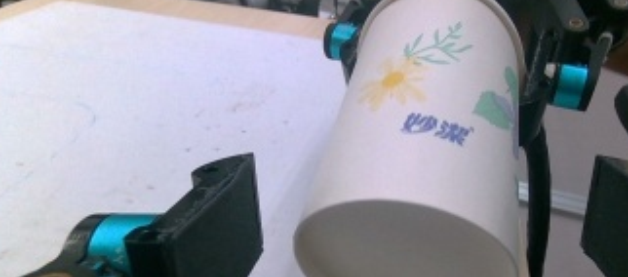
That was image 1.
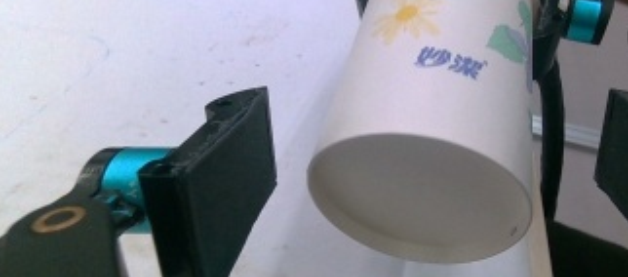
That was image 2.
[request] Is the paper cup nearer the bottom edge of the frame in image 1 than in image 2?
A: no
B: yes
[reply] B
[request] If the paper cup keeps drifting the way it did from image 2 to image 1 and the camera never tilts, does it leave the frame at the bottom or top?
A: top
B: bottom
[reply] B
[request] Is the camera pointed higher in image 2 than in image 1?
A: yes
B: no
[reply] B
